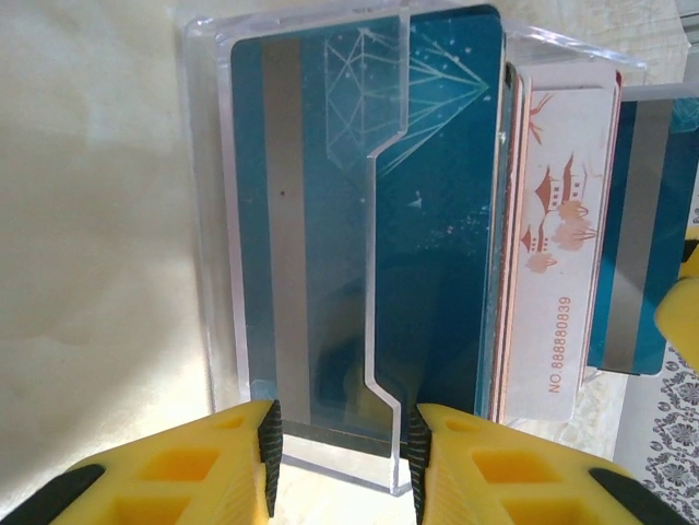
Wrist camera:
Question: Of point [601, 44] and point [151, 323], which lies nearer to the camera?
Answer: Point [151, 323]

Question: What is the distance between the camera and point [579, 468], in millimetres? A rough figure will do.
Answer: 63mm

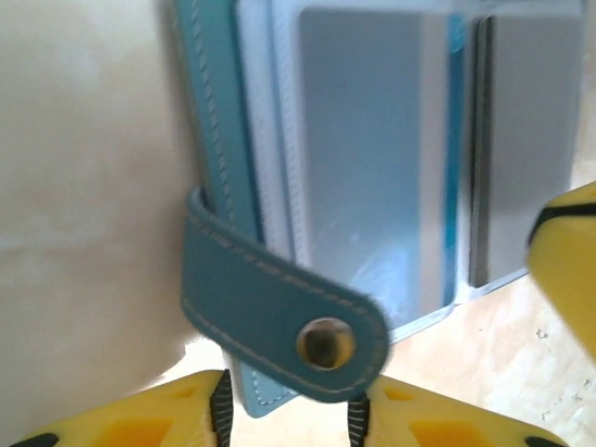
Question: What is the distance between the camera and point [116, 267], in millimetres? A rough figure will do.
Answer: 89mm

